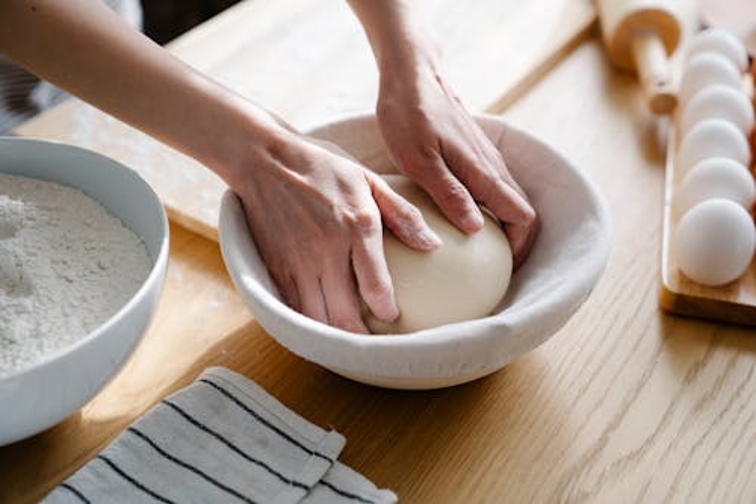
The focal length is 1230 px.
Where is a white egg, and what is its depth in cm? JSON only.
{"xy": [712, 144], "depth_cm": 81.7}
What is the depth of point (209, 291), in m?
0.766
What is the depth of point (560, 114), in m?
0.939
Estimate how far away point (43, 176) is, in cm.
72.8
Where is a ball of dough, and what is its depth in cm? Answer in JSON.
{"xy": [443, 270], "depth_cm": 68.1}
